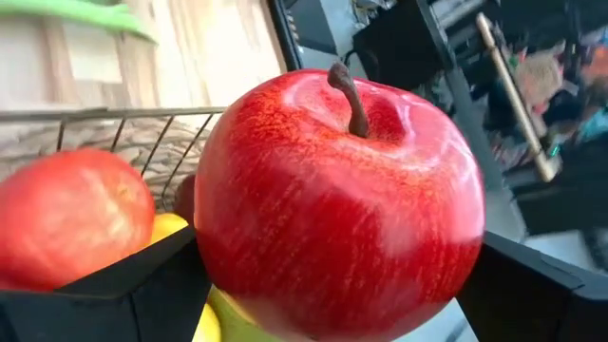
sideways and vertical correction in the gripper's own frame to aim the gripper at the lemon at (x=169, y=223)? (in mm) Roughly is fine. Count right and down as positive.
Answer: -106, 56
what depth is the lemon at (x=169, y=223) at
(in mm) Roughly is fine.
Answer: 222
